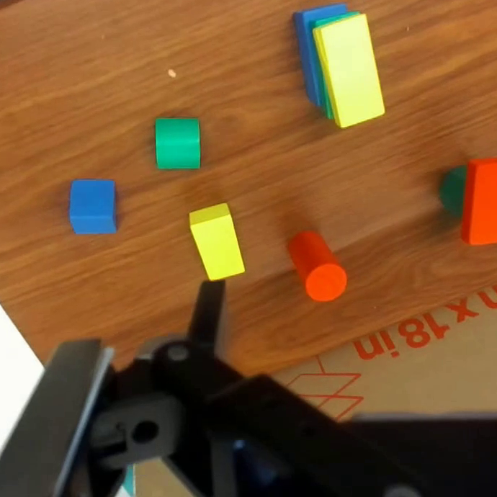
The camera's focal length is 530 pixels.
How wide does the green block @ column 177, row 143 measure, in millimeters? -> My estimate is 29 millimeters.
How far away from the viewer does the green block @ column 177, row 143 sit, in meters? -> About 0.347 meters from the camera.
